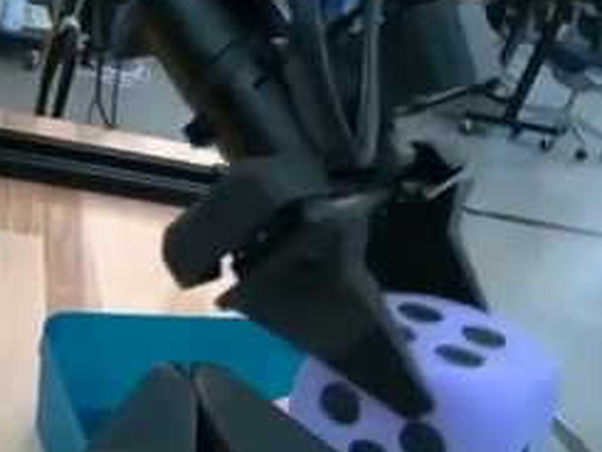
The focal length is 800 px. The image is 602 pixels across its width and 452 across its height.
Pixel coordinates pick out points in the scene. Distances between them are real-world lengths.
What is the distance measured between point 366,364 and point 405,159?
0.396 feet

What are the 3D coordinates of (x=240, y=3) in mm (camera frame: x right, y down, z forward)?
(-26, -91, 334)

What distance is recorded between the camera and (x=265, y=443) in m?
0.079

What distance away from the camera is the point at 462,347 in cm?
32.1

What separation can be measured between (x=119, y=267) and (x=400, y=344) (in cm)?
40.4

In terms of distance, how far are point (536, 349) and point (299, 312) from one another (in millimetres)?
102

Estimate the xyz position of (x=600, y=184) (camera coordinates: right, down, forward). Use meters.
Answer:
(1.518, -0.213, 4.684)

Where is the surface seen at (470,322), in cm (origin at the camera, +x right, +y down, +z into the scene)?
(6.5, 3.9, 34.5)

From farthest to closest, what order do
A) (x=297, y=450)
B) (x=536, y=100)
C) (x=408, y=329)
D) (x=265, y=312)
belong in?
(x=536, y=100), (x=408, y=329), (x=265, y=312), (x=297, y=450)

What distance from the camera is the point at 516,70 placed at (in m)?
4.988

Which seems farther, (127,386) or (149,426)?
(127,386)

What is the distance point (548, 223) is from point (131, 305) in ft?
11.348

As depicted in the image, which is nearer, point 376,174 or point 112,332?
point 376,174

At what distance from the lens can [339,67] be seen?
0.316 meters

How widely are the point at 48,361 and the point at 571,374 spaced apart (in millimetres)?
2448

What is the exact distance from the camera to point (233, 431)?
0.270ft

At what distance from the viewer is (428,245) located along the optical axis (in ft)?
1.241

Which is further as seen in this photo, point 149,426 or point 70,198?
point 70,198

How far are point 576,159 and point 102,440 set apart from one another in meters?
5.170

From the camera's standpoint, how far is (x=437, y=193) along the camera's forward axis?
1.236 ft

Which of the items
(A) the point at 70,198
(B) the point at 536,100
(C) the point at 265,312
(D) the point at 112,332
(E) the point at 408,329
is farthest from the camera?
(B) the point at 536,100

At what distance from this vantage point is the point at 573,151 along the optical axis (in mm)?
5138

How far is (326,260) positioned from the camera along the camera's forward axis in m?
0.278
